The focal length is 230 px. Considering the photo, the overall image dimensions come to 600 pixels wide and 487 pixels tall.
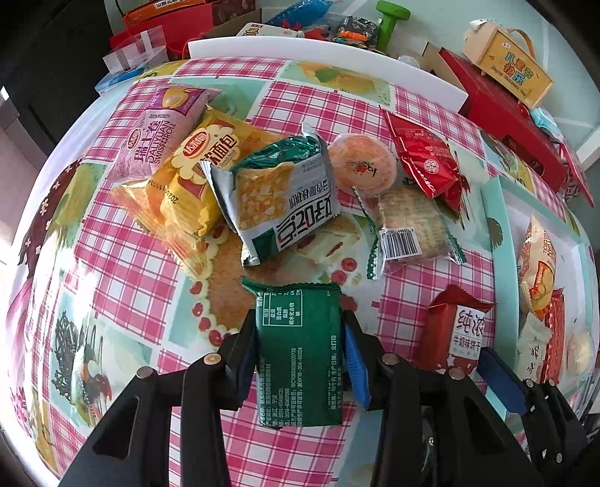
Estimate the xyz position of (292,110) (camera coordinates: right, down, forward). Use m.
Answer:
(-0.006, -0.129, 0.172)

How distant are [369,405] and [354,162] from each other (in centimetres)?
13.3

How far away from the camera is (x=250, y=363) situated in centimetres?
8.7

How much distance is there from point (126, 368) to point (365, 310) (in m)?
0.163

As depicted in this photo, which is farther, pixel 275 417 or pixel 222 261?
pixel 222 261

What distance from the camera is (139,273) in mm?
128

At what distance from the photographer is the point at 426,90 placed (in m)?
0.208

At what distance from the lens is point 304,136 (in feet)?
0.356

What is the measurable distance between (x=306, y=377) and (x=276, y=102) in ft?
0.693

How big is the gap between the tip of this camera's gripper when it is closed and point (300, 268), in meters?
0.029

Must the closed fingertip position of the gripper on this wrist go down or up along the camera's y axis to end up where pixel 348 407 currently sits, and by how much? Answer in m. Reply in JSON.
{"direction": "down", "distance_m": 0.054}

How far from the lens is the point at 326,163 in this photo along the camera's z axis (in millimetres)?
115

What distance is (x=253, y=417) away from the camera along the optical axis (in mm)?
108

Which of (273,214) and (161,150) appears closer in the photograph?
(273,214)

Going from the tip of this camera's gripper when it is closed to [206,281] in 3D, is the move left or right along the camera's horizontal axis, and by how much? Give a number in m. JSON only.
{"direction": "left", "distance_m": 0.055}

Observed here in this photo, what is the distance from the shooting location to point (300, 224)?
4.97 inches

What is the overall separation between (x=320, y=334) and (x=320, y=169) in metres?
0.082

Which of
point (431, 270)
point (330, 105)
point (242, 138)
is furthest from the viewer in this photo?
point (330, 105)

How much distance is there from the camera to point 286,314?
0.104 m

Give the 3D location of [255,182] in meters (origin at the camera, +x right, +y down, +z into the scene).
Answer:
(-0.019, -0.033, 0.097)

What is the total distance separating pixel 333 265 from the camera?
140mm

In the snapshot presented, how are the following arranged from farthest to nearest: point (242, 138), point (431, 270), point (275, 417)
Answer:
point (431, 270) → point (242, 138) → point (275, 417)

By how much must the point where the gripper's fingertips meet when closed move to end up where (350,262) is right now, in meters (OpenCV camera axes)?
(0.032, -0.032, 0.011)

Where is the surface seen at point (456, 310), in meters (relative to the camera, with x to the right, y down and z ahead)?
(0.095, 0.032, 0.113)

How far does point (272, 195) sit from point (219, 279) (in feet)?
0.202

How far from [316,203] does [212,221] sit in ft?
0.185

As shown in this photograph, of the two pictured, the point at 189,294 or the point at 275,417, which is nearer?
the point at 275,417
